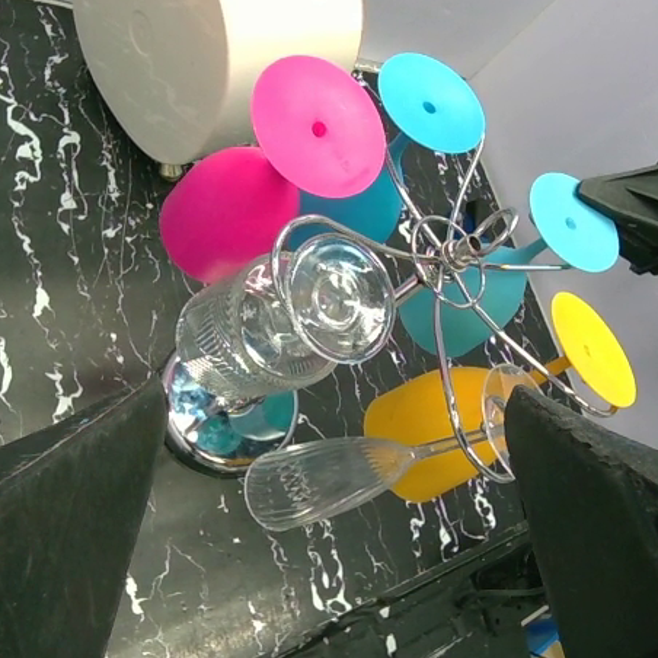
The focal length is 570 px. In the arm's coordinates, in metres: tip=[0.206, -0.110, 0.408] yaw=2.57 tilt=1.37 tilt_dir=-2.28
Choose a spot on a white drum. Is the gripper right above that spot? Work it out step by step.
White drum: at (179, 37)
Where the gripper would land: (53, 521)
Gap right in the image ~ -0.011 m, ignoring height (the point only appears right of the landing spot because of the viewpoint)
Gap up in the image ~ 0.369 m
Image right, in the arm's axes = (cos(yaw), sin(yaw)) = (cos(2.57), sin(2.57)) = (-0.841, 0.541)
Image up, in the arm's axes = (-sin(yaw), cos(yaw)) = (-0.541, -0.841)
Move = gap right * image right + gap up * image up = -0.011 * (-0.841, 0.541) + 0.369 * (-0.541, -0.841) = (-0.190, -0.316) m
Goal = tip + move = (0.206, -0.110) + (-0.190, -0.316) = (0.016, -0.426) m
Distance to move = sqrt((-0.190)**2 + (-0.316)**2) = 0.369 m
Lined up (within 0.02 m)? 0.369 >= 0.02, so no
